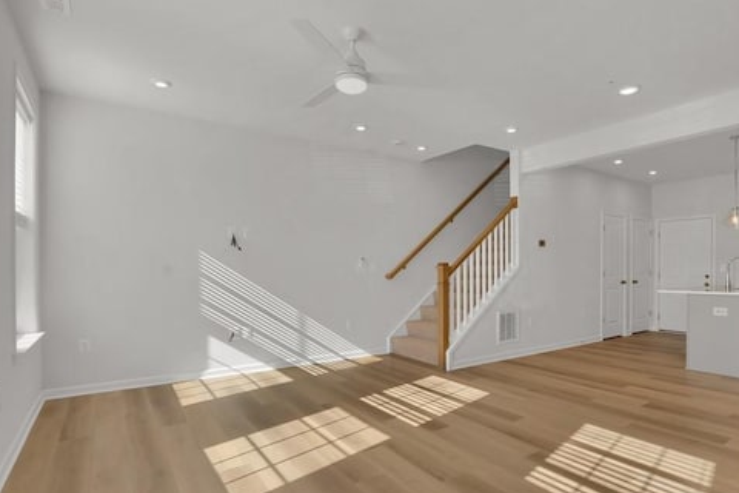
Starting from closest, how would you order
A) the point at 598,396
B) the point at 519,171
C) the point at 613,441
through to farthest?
the point at 613,441 → the point at 598,396 → the point at 519,171

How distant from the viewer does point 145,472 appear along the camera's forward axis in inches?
103

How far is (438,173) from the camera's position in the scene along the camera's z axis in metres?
6.96

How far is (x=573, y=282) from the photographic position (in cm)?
666

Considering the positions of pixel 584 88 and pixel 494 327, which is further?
pixel 494 327

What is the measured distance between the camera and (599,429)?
10.4ft

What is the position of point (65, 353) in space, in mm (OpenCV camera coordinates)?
(-2945, 1053, 4199)

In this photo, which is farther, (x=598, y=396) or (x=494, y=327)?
(x=494, y=327)

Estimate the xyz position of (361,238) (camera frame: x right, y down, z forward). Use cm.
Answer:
(-11, -10, 608)

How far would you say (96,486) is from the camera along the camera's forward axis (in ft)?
8.07

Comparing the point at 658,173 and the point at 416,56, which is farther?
the point at 658,173

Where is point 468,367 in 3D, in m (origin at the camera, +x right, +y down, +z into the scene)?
(1.26, 1.54, 5.27)

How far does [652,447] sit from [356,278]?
13.0 feet

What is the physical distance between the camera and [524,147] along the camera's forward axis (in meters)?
6.02

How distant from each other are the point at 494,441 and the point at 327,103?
136 inches

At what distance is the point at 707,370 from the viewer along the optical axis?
4.92 metres

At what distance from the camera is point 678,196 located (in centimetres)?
801

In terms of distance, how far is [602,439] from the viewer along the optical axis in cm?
298

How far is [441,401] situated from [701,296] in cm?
365

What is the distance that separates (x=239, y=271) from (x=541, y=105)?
3807mm

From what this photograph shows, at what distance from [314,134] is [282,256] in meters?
1.56

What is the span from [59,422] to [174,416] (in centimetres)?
87

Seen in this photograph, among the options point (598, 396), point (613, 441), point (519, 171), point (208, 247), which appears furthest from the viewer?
point (519, 171)
